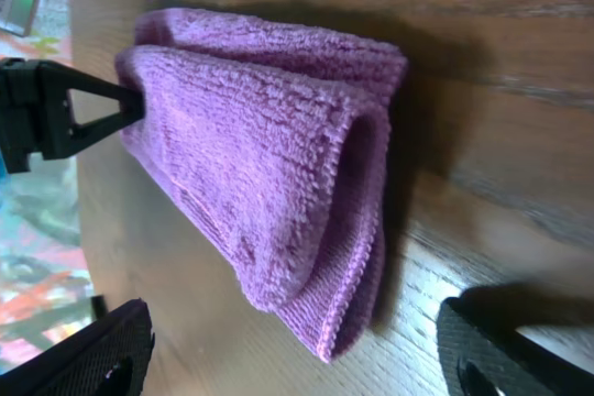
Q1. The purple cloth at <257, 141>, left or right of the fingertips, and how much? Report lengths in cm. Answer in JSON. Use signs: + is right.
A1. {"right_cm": -1.0}

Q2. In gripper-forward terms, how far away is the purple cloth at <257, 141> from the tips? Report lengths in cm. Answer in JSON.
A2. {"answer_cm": 3.4}

